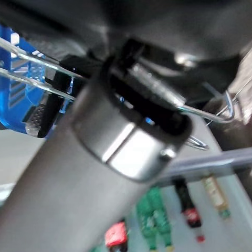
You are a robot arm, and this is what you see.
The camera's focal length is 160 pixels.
Prompt: Determine whether the spot at (x=234, y=220) is positioned farther from the camera than the spot at (x=168, y=173). Write 1 for yes and 0 for no.
Response: 1

Prompt: Any idea how far the spot at (x=227, y=159) is from the spot at (x=168, y=173)?
Response: 202 millimetres

Prompt: Compute the depth difference, the spot at (x=26, y=137) minus the spot at (x=152, y=244).
Response: 183 millimetres

